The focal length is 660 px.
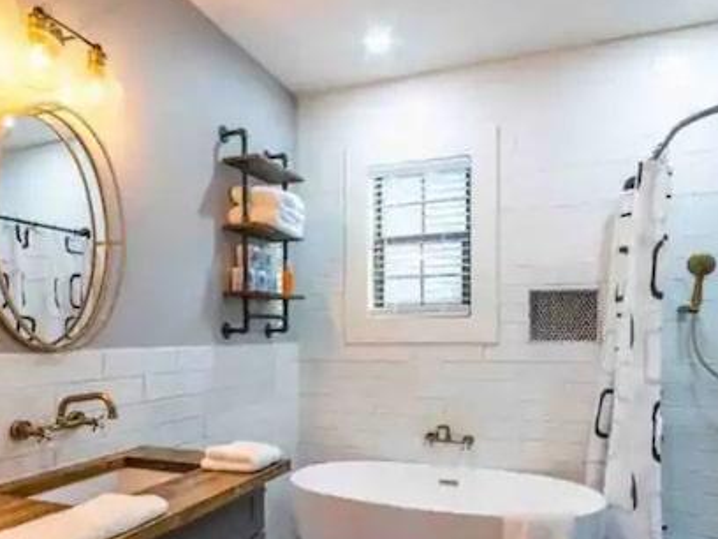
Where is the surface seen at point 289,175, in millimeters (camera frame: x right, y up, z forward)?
(-365, 488, 3441)

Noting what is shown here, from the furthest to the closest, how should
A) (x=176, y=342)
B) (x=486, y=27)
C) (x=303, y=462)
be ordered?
(x=303, y=462) → (x=486, y=27) → (x=176, y=342)

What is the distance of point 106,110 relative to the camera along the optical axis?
2.28 metres

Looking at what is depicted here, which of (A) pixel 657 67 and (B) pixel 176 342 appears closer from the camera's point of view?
(B) pixel 176 342

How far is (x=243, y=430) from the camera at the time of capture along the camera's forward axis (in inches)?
123

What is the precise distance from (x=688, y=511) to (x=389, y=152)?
7.56 feet

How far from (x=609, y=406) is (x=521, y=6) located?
1806mm

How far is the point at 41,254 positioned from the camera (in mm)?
1992

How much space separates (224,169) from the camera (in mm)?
3070

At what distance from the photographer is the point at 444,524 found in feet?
8.56

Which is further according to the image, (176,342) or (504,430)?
(504,430)

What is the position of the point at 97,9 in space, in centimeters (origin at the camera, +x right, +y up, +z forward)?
(-90, 89, 226)

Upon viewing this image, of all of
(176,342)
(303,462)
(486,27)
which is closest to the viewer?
(176,342)

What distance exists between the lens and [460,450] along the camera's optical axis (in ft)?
11.3

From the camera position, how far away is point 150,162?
253 cm

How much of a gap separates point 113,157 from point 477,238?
1926 millimetres

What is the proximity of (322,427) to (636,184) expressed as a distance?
204 centimetres

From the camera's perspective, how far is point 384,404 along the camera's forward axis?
3.62m

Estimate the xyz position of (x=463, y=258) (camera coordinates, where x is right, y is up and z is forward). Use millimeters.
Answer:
(557, 59, 3578)

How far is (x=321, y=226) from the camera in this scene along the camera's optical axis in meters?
3.83

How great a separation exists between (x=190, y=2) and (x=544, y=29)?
1.63 m

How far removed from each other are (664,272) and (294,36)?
6.51 ft

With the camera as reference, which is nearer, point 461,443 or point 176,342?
point 176,342
